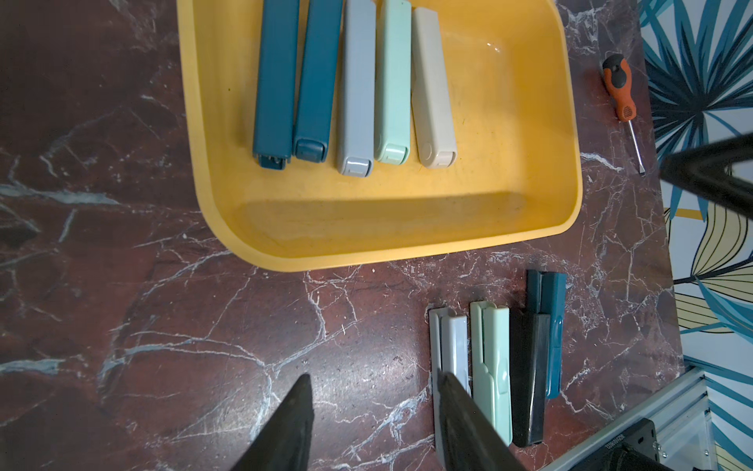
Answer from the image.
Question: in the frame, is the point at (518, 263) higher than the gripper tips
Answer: Yes.

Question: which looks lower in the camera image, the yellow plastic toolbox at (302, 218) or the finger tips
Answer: The finger tips.

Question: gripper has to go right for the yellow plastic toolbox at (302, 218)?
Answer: No.

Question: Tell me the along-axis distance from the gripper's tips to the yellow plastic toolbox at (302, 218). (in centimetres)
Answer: 15.0 centimetres.

